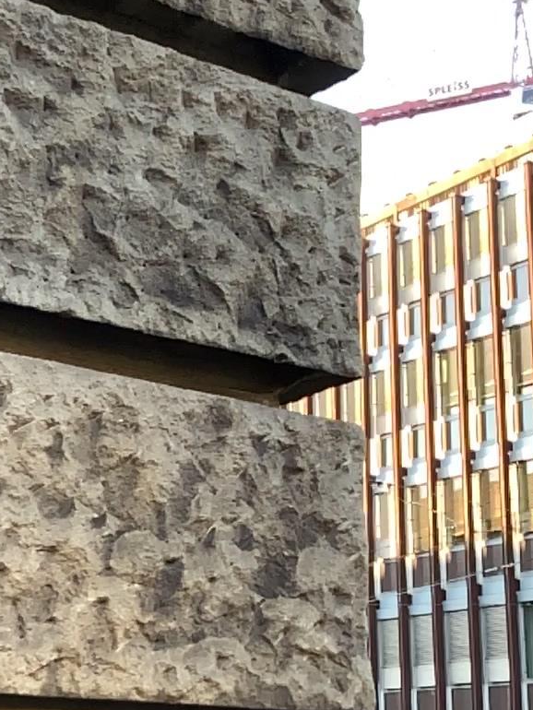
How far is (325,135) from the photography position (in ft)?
7.63

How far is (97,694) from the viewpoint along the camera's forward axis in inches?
72.6

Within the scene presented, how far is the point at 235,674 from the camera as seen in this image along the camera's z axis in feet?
6.47

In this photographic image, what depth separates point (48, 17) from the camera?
2.06 metres

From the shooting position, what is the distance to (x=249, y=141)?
7.26 feet

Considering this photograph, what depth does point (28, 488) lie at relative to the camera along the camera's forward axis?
1857 millimetres

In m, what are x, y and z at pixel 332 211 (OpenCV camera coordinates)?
(0.10, -0.22, 2.28)

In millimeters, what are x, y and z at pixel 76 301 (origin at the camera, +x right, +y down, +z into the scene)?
(-256, -73, 1970)

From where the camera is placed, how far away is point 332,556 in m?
2.11

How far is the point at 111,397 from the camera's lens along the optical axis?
197cm

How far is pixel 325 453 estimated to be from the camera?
7.05 feet

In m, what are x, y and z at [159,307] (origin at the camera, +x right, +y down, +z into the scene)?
(-0.15, -0.07, 2.04)
